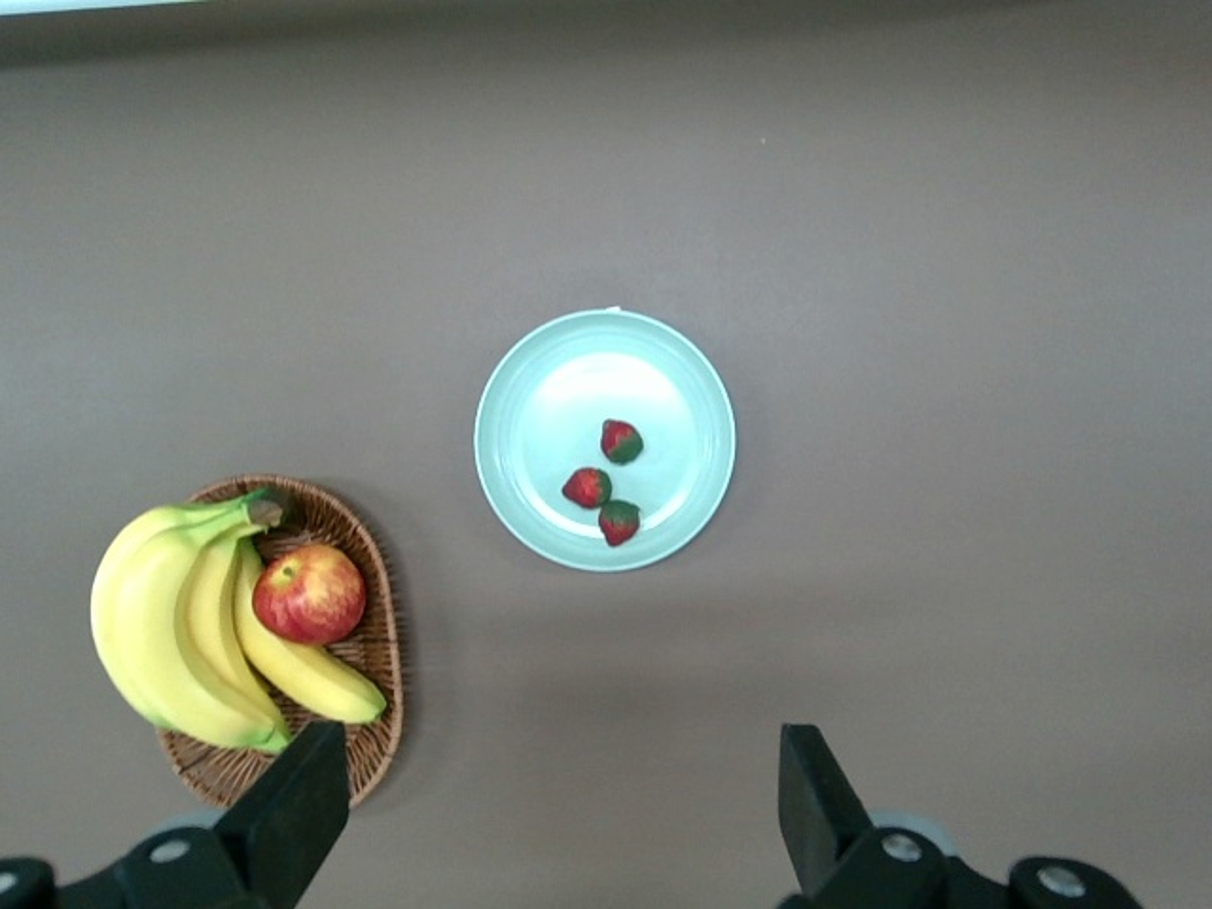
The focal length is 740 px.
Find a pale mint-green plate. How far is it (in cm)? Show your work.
Position in the image: (591, 368)
Endpoints: (573, 315), (636, 567)
Apparent size = sqrt((636 - 573)^2 + (567 - 315)^2) = 260 px
Actual size: about 19.7 cm
Distance = focal length * actual size / apparent size = 740 * 19.7 / 260 = 56.1 cm
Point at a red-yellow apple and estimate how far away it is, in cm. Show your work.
Position in the image: (309, 595)
Endpoints: (254, 593), (364, 593)
Apparent size = 364 - 254 = 110 px
Actual size: about 7.7 cm
Distance = focal length * actual size / apparent size = 740 * 7.7 / 110 = 51.8 cm
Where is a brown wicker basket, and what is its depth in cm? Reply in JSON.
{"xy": [213, 771], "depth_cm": 58.8}
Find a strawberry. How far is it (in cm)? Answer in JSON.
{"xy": [620, 516], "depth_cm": 55.5}
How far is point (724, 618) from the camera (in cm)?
57.7
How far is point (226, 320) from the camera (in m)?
0.60
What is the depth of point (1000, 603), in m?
0.56
